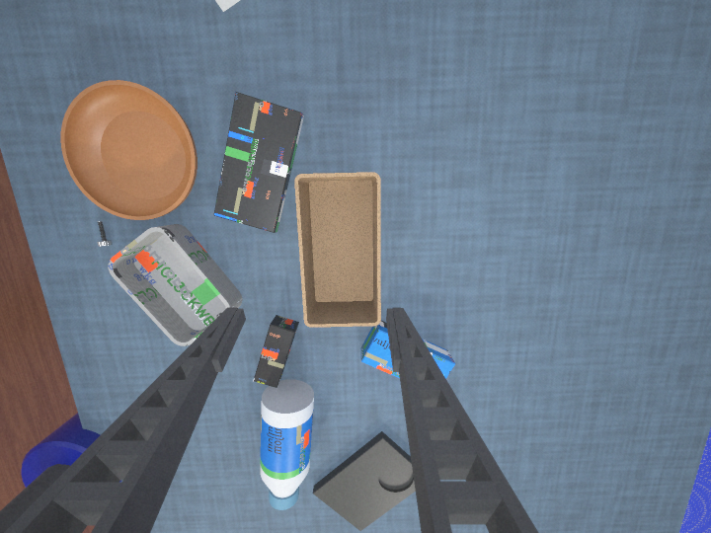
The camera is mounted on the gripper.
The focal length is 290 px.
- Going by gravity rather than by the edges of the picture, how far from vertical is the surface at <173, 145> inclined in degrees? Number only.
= 90
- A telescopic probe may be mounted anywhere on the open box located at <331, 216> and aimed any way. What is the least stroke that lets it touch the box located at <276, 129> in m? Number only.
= 0.014
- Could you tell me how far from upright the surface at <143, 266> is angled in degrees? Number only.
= 89
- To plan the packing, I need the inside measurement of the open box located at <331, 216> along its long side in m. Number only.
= 0.108
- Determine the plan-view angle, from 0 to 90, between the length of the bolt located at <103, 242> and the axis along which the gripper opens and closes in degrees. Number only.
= 88
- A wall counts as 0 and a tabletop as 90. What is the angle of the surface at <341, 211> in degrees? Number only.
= 90
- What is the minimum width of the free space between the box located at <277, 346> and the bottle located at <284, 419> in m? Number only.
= 0.005
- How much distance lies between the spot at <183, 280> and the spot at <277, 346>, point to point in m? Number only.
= 0.105
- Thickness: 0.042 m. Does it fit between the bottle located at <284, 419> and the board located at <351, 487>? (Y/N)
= N.
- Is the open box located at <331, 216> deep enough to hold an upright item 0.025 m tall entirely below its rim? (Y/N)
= Y.
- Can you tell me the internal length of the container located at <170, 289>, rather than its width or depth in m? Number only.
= 0.087
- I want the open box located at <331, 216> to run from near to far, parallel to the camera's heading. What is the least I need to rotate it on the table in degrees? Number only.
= 0
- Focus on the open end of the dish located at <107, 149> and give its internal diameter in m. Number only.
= 0.095
